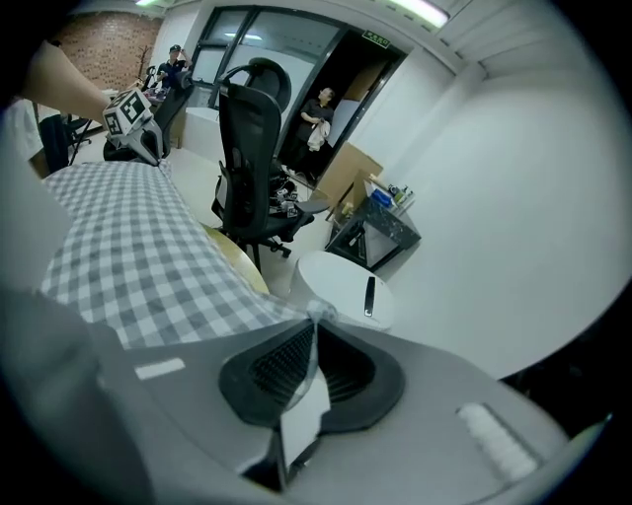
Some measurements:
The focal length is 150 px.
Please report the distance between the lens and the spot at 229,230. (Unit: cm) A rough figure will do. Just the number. 69
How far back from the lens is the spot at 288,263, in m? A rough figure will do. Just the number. 1.29
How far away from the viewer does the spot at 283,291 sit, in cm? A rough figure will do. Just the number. 111
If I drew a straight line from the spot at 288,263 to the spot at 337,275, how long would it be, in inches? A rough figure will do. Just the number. 23
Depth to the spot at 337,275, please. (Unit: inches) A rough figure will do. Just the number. 33
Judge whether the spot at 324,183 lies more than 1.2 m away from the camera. Yep.
